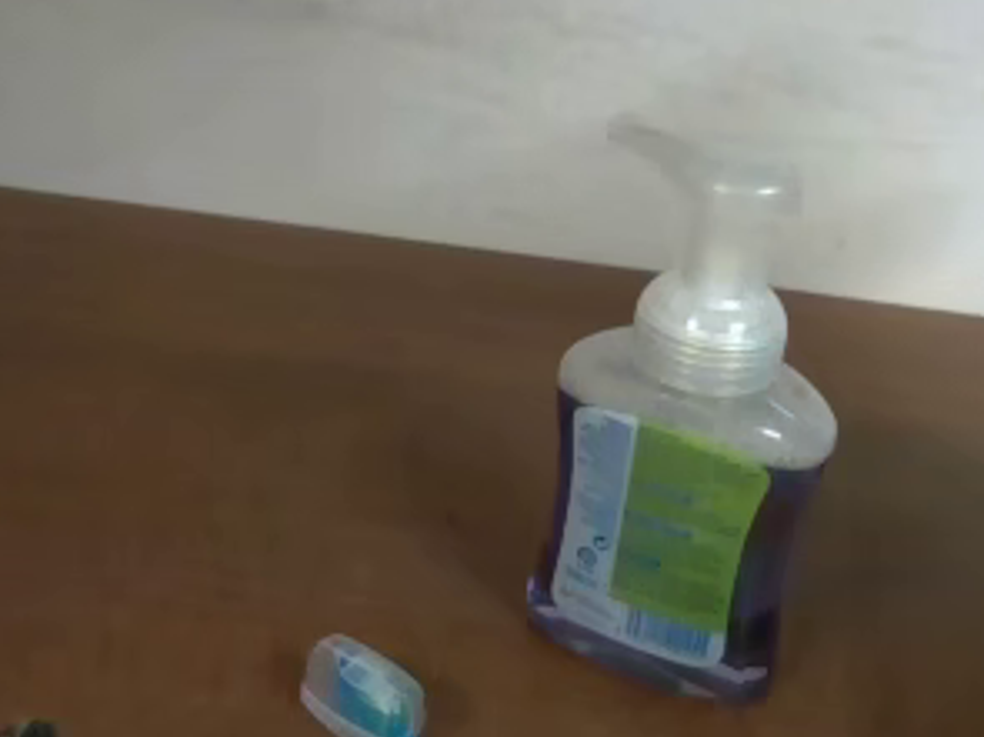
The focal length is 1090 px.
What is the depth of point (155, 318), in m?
0.506
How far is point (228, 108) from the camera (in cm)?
59.1
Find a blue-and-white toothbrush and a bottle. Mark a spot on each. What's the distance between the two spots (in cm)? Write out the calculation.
Blue-and-white toothbrush: at (365, 701), depth ≈ 29.9 cm
Bottle: at (698, 428), depth ≈ 29.1 cm
Difference across the image ≈ 11.9 cm
Depth difference = 29.9 - 29.1 = 0.8 cm
Total distance = √(difference across the image² + depth difference²) = √(11.9² + 0.8²) = 11.9 cm
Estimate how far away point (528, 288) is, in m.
0.588
